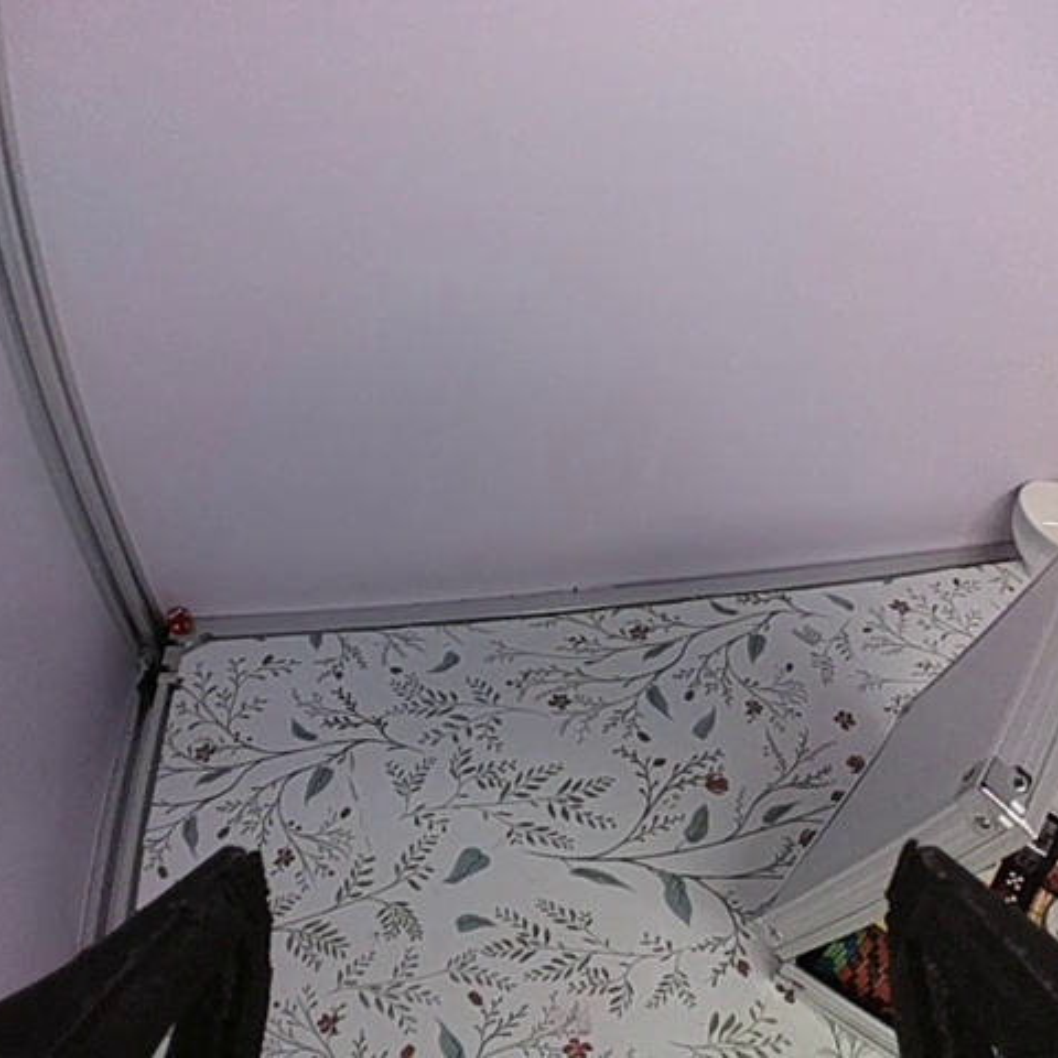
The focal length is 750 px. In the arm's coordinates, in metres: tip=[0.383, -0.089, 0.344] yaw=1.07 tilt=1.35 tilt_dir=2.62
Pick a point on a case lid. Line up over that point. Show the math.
Case lid: pixel (964, 776)
Spot straight below the gripper: below the picture
Gap right in the picture ≈ 0.146 m
Gap up in the picture ≈ 0.086 m
Picture right, in the arm's axes = (cos(yaw), sin(yaw)) = (cos(1.07), sin(1.07)) = (0.480, 0.877)
Picture up, in the arm's axes = (-sin(yaw), cos(yaw)) = (-0.877, 0.480)
Move = gap right × picture right + gap up × picture up = 0.146 × (0.480, 0.877) + 0.086 × (-0.877, 0.480) = (-0.005, 0.169) m
Target = tip + move = (0.383, -0.089) + (-0.005, 0.169) = (0.378, 0.080) m
Distance to move = √((-0.005)² + 0.169²) = 0.169 m
Lined up before the move (within 0.02 m)? 0.169 ≥ 0.02, so no
